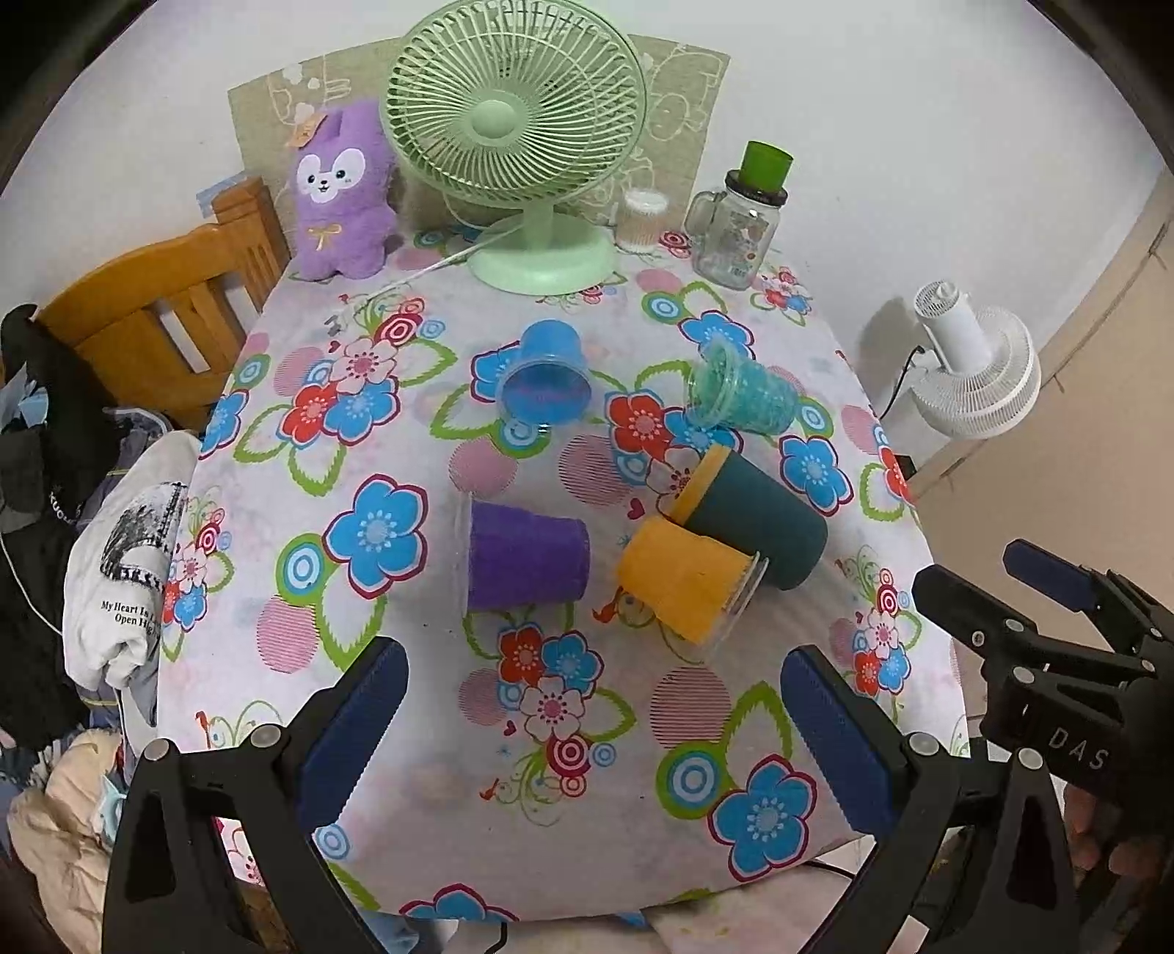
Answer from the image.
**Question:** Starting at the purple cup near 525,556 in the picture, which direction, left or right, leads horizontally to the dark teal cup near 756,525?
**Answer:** right

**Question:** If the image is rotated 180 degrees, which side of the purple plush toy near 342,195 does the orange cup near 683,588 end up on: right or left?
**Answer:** left

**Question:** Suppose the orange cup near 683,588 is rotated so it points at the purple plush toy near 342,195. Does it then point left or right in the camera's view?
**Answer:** left

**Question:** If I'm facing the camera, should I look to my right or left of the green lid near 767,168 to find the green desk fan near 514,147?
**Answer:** right

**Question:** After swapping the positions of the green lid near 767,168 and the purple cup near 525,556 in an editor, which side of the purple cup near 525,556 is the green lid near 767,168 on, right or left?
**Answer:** left

